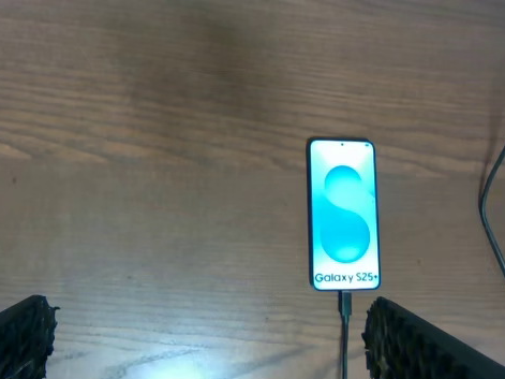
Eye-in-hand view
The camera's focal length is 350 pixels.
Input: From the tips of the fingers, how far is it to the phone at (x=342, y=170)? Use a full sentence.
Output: Right now, the phone at (x=342, y=170) is 31.1 cm from the gripper tips.
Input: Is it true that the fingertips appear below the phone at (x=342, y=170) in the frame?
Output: Yes.
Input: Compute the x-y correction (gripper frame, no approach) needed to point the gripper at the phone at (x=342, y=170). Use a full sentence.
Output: The in-plane displacement from the gripper axis to the phone at (x=342, y=170) amounts to 13.7 cm to the right and 6.7 cm down.
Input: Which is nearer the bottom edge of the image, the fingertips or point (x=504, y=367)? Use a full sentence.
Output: Point (x=504, y=367) is closer to the bottom edge than the fingertips.
